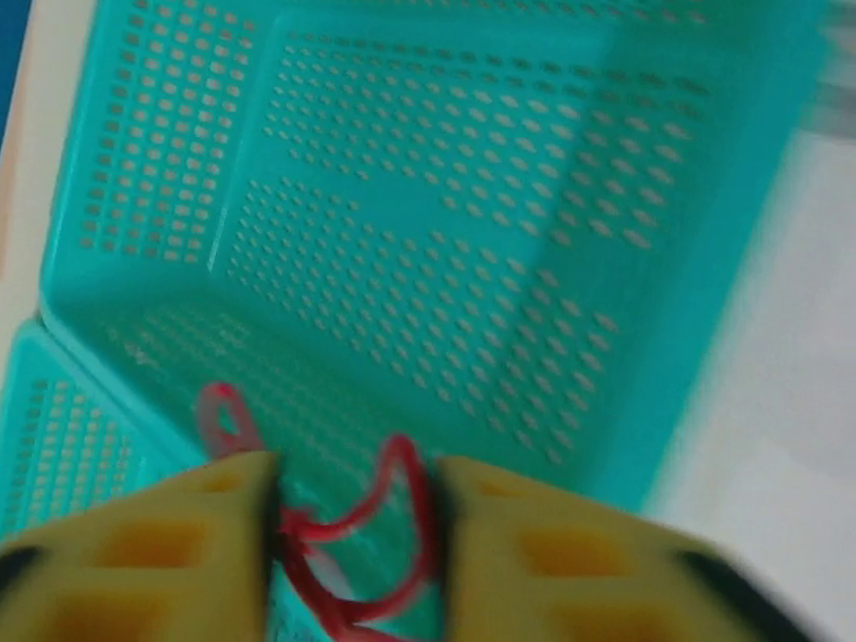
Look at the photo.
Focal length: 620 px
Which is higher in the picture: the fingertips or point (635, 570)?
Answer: The fingertips
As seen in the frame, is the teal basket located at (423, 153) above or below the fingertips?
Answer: Above
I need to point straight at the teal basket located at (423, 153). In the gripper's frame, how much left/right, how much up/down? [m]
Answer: 0.035 m to the right; 0.023 m down
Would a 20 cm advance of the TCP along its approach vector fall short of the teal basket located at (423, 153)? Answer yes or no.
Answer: Yes
